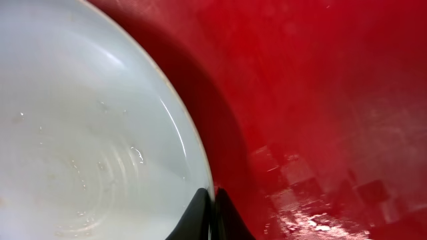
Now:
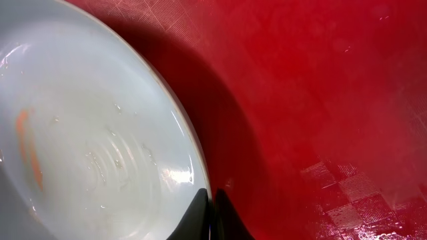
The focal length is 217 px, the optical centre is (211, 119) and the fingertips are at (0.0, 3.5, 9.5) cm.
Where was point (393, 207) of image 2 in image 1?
[325, 189]
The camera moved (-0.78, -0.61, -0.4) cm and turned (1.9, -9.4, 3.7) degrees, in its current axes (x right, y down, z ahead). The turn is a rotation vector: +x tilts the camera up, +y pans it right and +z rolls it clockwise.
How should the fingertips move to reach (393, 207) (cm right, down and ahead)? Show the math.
Match in image 1: (325, 189)
Lens distortion: small
Corrected for the turn = (325, 189) rotated by (-1.9, 9.4, -3.7) degrees = (382, 196)
Disparity in x = 382 - 393 = -11 px
Pixels from centre = 382 - 211 = 171 px
Depth = (focal length · move right - pixels from centre · move ahead) / disparity = (217 · (-0.78) - 171 · (-0.4)) / (-11) = (-169.26 - (-68.4)) / (-11) = -100.86 / (-11) = 9.2 cm
Right of the camera = (x - centre x) · depth / focal length = (393 - 211) · 9.2 / 217 = 7.7 cm
Down from the camera = (y - centre y) · depth / focal length = (207 - 119) · 9.2 / 217 = 3.7 cm
Offset = (right, down, depth) - fingertips = (7.7, 3.7, 9.2) - (0.0, 3.5, 9.5) = (7.7, 0.2, -0.3) cm
Is that point where the fingertips would close? no
